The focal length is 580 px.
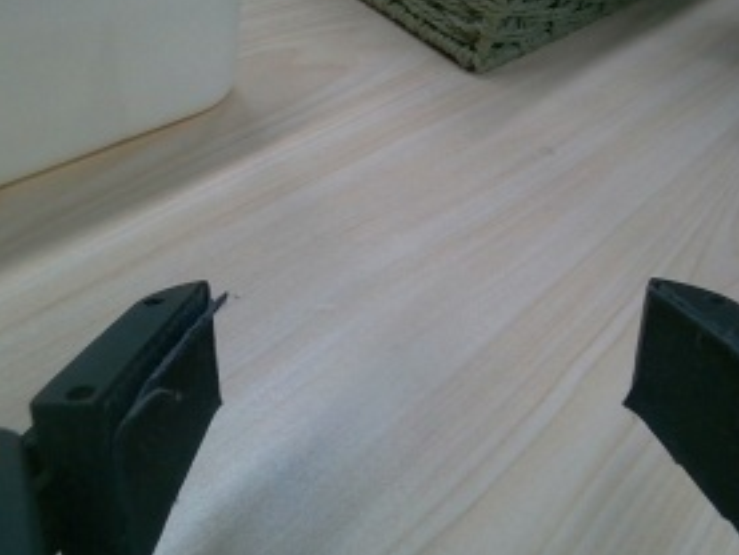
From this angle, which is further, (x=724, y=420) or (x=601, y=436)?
(x=601, y=436)

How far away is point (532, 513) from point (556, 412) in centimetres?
3.1

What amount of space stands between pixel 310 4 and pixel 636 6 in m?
0.203

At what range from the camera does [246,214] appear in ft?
0.609

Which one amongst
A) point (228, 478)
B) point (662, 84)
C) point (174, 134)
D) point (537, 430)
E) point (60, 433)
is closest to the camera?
point (60, 433)

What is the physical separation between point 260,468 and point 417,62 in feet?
0.646

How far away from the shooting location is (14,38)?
14.4cm

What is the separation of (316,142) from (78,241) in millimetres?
89

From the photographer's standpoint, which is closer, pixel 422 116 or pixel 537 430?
pixel 537 430

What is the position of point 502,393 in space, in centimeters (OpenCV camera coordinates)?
(3.7, 3.3, 16.2)

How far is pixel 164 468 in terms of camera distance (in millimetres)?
76

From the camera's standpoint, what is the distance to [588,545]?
0.140m

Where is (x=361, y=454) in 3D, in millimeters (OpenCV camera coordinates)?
(-2, 44, 144)

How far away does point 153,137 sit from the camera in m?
0.199

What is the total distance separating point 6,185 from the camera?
174 millimetres

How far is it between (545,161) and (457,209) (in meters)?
0.054

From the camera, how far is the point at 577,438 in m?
0.158

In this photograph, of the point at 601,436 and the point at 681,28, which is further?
the point at 681,28

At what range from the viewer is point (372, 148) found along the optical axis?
21.8 cm

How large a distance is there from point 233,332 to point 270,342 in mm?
11

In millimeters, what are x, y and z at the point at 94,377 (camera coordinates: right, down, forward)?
(-32, 12, 67)

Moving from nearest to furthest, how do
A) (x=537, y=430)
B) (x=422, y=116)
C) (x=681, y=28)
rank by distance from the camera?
(x=537, y=430) → (x=422, y=116) → (x=681, y=28)

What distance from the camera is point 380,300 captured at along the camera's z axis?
0.572ft
